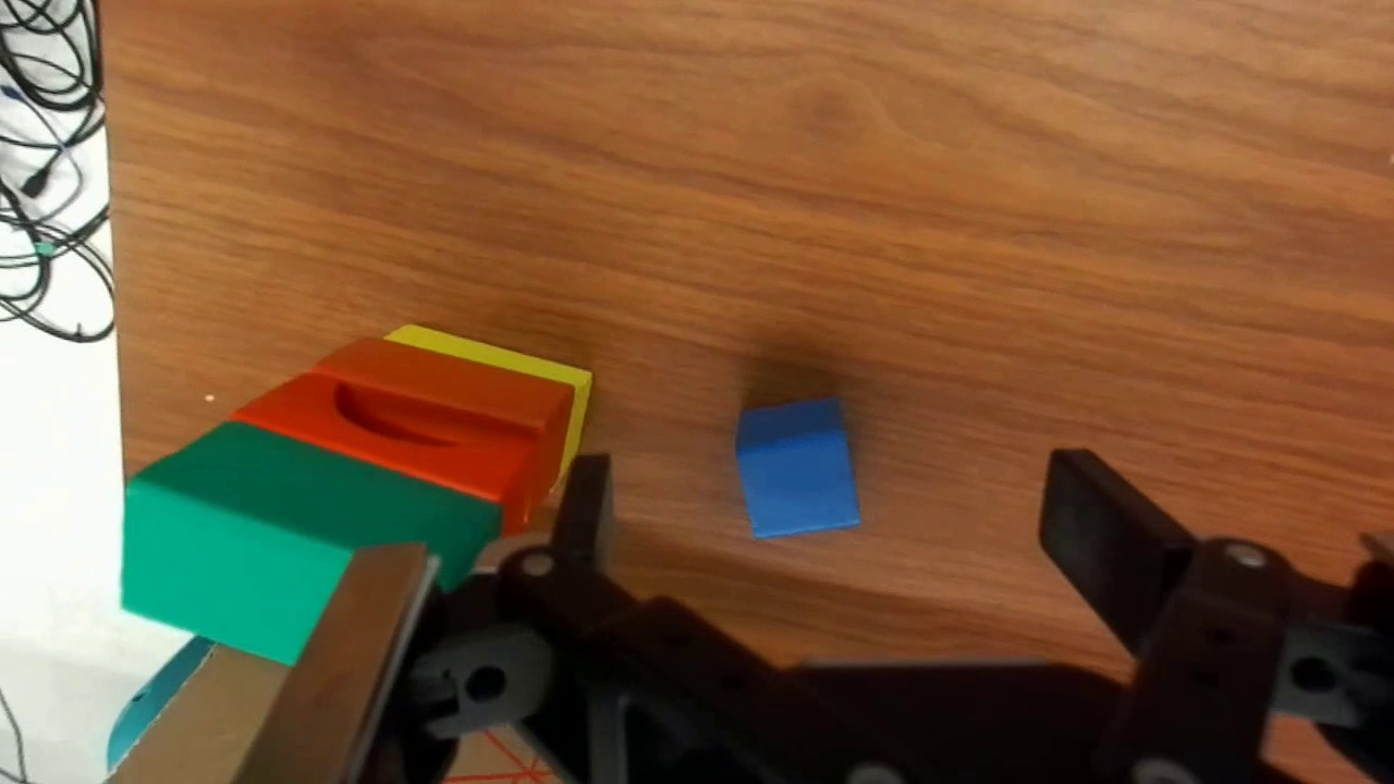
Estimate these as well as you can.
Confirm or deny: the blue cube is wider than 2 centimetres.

yes

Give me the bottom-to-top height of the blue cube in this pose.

I'd say 3.1 centimetres.

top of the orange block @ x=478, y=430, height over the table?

Its top is 8.6 centimetres up.

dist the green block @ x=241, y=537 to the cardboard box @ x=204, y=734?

That's roughly 19.1 centimetres.

